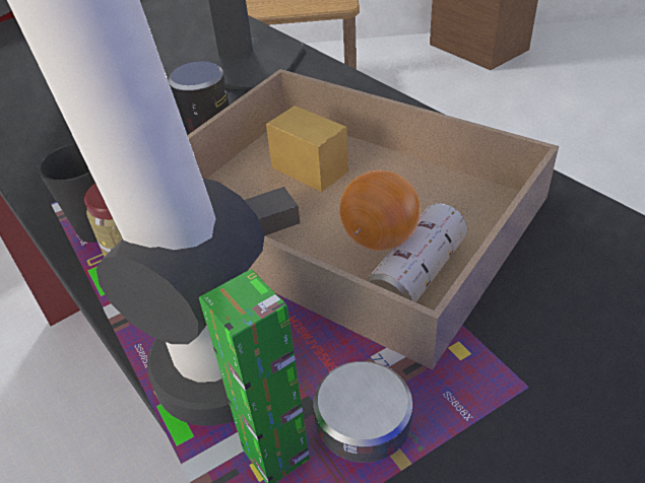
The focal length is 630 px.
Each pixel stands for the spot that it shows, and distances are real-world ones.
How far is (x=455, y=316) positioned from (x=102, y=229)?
0.375 meters

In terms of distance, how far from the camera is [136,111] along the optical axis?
38.6 centimetres

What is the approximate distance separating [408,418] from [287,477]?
113mm

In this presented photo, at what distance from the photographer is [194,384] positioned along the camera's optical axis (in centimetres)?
55.8

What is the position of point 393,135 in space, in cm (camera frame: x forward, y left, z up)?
(84.3, -9.5, 14.2)

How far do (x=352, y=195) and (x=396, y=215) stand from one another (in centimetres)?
4.8

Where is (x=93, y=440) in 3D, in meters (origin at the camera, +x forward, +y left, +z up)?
(1.493, 0.552, -0.483)

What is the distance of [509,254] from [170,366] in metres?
0.387

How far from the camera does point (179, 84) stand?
0.813 m

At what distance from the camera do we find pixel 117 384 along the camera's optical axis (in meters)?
1.611

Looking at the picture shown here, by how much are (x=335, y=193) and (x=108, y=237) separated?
286 millimetres

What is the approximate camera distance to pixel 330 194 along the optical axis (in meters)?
0.797

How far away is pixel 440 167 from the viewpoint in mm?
824

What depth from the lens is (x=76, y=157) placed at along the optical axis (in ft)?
2.445

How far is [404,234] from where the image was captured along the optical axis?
24.52 inches

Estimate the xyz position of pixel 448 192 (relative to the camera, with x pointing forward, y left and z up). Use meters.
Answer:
(0.786, -0.157, 0.061)

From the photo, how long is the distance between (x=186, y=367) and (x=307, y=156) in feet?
1.086

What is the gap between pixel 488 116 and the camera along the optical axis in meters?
2.429
